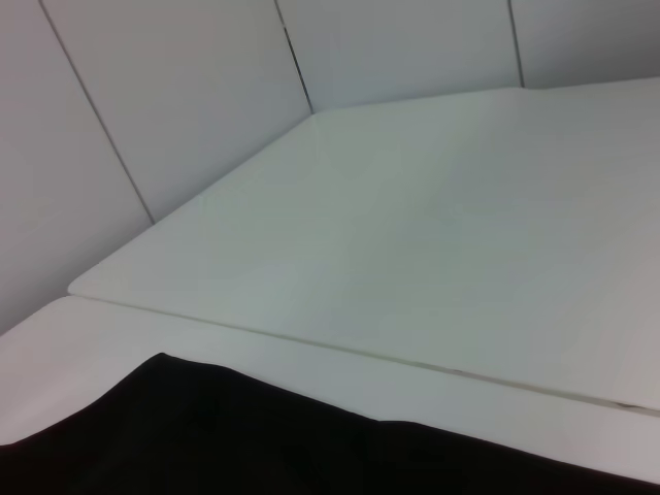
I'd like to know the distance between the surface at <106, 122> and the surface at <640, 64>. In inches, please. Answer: 29 inches.
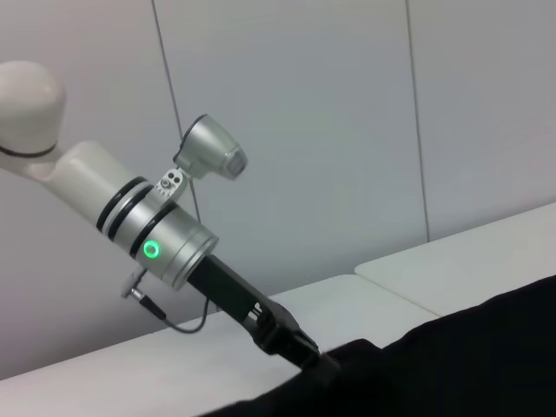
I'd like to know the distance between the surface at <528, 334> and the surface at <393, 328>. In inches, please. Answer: 6 inches.
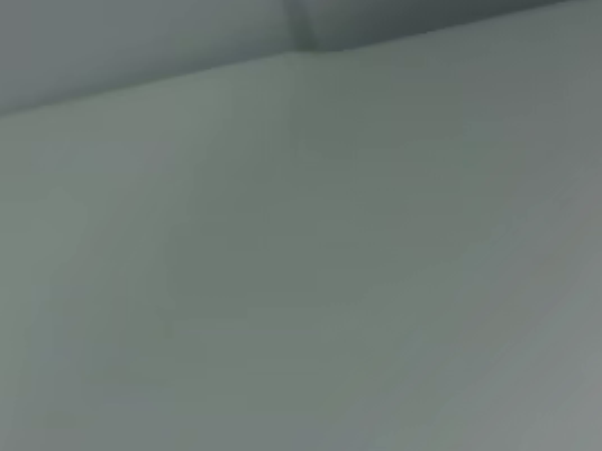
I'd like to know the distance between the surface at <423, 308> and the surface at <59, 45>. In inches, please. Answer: 21 inches.
